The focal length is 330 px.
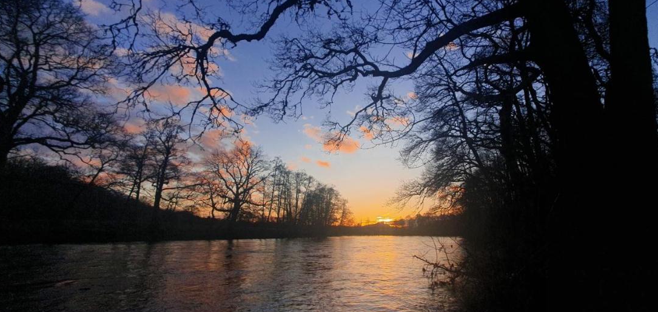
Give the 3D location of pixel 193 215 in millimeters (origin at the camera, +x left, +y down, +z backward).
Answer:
(14638, 6450, -37174)

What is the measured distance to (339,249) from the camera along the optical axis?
20.1 meters

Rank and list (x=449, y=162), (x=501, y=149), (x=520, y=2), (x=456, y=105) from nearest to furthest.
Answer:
(x=520, y=2)
(x=501, y=149)
(x=456, y=105)
(x=449, y=162)

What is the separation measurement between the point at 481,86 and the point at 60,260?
1301 cm

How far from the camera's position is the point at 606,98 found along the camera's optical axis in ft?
10.3

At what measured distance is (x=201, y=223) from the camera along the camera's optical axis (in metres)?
32.7

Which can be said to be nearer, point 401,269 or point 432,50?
point 432,50

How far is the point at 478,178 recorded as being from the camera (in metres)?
5.37

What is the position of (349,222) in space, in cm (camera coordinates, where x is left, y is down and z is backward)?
(-498, 1495, -7416)

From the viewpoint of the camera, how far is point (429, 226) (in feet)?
38.0

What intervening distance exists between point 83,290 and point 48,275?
2.33 metres

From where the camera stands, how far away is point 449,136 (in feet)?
45.0

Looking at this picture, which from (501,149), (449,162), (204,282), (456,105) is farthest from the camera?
(449,162)

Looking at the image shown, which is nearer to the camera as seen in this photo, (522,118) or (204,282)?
(522,118)

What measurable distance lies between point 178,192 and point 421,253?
1042 inches

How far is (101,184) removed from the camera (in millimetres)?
23475

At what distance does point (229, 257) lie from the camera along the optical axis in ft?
44.3

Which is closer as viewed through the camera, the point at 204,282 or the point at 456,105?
the point at 204,282

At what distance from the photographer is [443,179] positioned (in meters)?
18.3

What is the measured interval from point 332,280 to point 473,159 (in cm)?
1010

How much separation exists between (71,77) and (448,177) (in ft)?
59.4

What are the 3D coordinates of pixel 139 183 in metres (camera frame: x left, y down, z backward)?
(16.17, 2.29, -29.46)

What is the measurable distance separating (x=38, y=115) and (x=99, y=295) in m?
11.6
